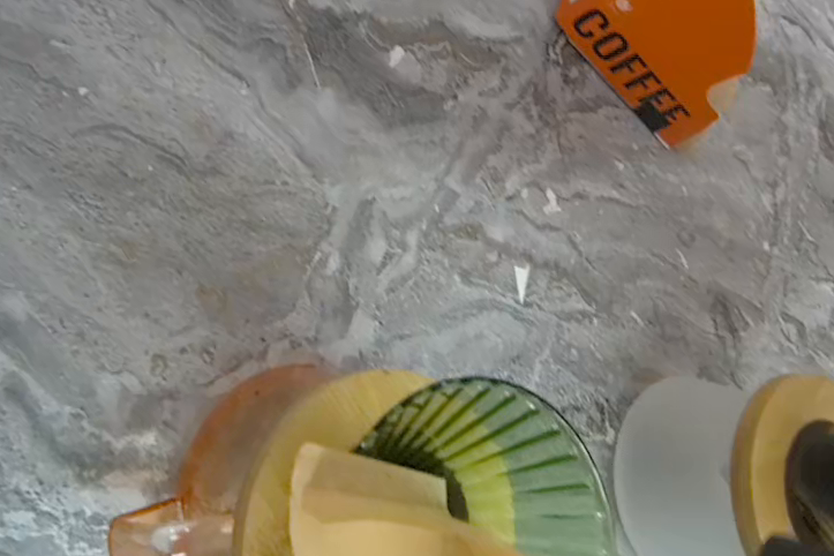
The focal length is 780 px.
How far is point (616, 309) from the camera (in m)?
0.449
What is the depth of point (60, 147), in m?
0.329
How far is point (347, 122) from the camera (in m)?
0.394
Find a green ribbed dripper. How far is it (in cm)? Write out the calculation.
Pixel: (479, 433)
Edges: (407, 398), (615, 533)
Apparent size = √((615 − 407)² + (533 − 398)²) = 248 px
Actual size ≈ 7.2 cm
Depth = focal length × actual size / apparent size = 780 × 7.2 / 248 = 22.6 cm
